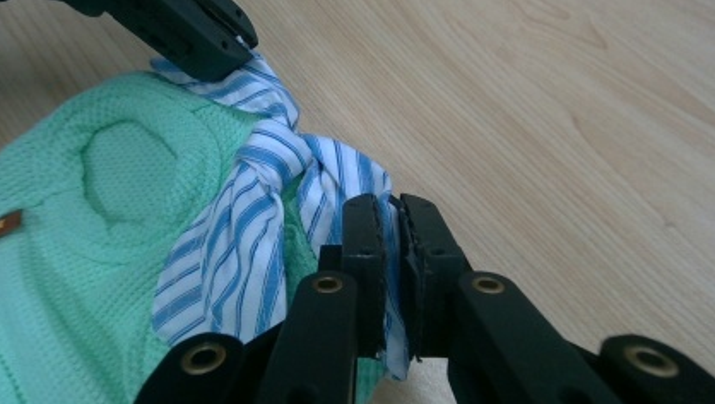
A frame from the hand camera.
Question: Farther one, pixel [678, 108] or pixel [98, 315]?
Answer: pixel [678, 108]

Question: For this image, determine the depth of the green garment at [96, 245]. I need it in meters. No need to be exact. Number only.
Answer: 0.11

Question: Along the viewing direction, how far away is the striped knot at [276, 168], in meters? No need to be exact. Number only.
Answer: 0.10

Question: distance camera pixel [178, 89]
I need it in meters. No need to be exact. Number only.
Answer: 0.14

Question: Work out how far the striped knot at [276, 168] is from the green garment at [96, 245]. I need it in meters. No need to be exact. Number only.
Answer: 0.06

Question: Give the 3D distance separating pixel [640, 95] and pixel [460, 271]. I need it in meters. No need to be exact. Number only.
Answer: 0.16

Question: Estimate the distance between the camera and pixel [640, 95]. I need it in meters. No need to be exact. Number only.
Answer: 0.17

